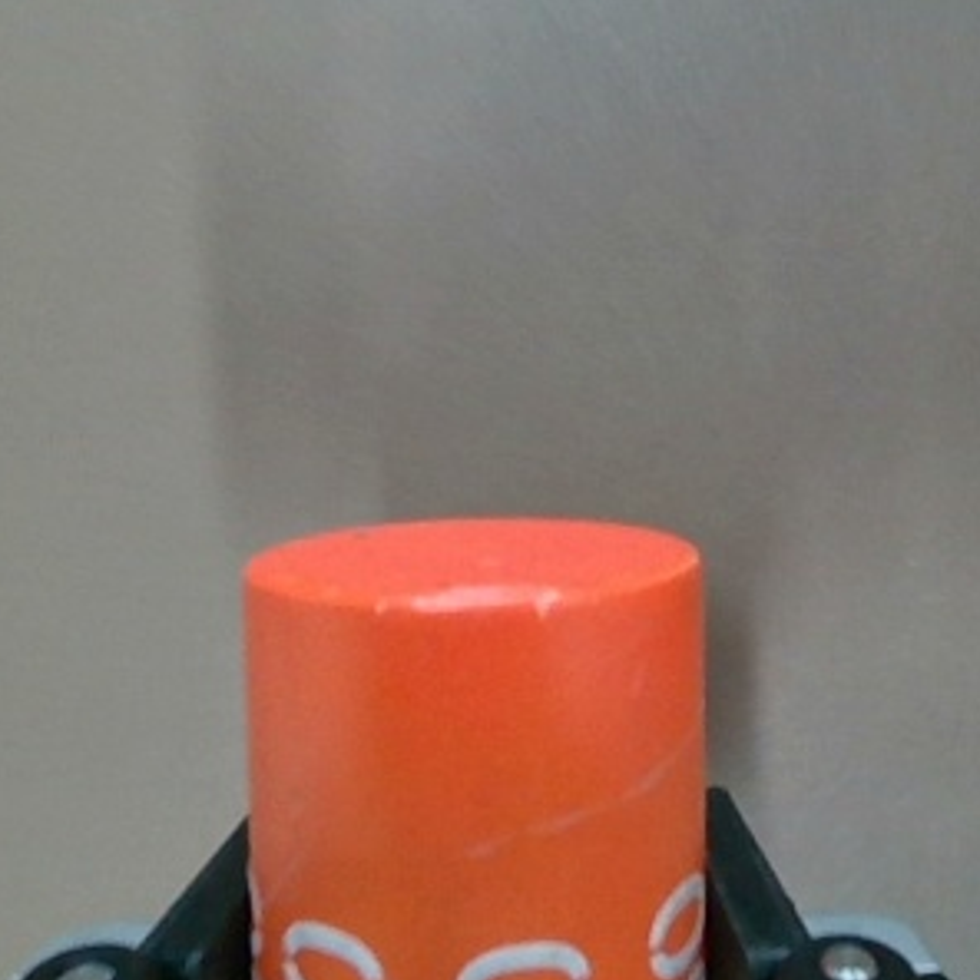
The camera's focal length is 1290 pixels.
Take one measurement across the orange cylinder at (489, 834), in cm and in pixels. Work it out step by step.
True span ≈ 4.2 cm
Endpoints: (248, 837), (702, 832)
Span in pixels = √((702 − 248)² + (837 − 832)²) = 454 px
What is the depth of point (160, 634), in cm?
19.9
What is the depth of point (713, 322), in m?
0.190
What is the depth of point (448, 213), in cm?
19.3
